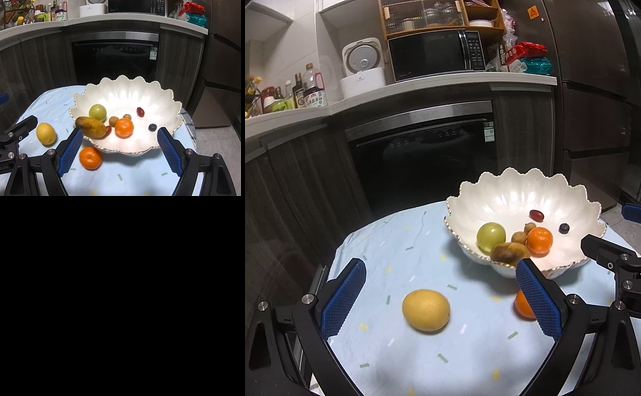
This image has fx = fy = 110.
Not the pixel distance, the real one: how far is the white scalloped bowl at (154, 100) from the loose orange at (90, 158)? (in m) Answer: 0.254
camera to the green apple at (98, 112) distance pls
(in m) Answer: 0.274
Which of these two is further from the camera: the loose orange at (90, 158), the blueberry at (152, 127)? Answer: blueberry
what is distance of the brownish mango at (90, 127) to the camera
(in m) Answer: 0.209
Of the built-in oven at (116, 58) and the red grape at (140, 111), which has the smaller depth? Answer: red grape
